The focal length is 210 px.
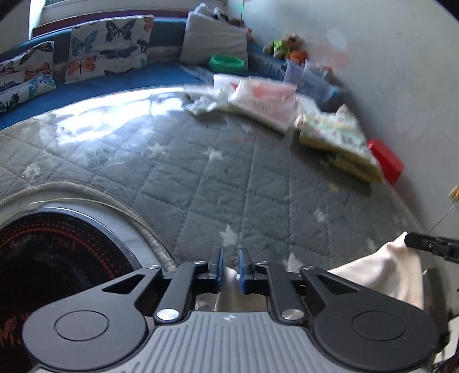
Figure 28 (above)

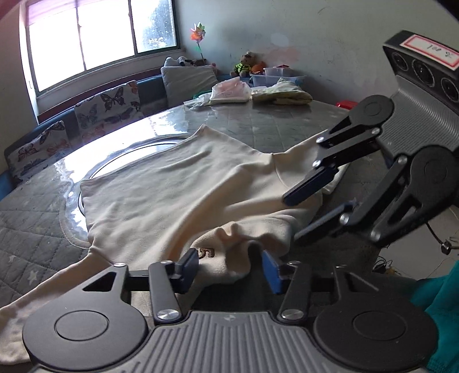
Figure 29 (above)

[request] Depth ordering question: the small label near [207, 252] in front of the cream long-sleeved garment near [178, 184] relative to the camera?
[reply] yes
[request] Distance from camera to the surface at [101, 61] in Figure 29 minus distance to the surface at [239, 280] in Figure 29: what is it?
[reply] 1.714 metres
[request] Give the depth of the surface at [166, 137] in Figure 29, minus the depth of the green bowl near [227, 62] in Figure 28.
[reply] -0.948 metres
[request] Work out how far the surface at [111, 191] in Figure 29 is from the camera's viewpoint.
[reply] 0.306 metres
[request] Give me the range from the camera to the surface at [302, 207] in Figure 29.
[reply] 0.216 metres
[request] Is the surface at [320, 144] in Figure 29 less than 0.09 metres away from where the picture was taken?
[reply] no
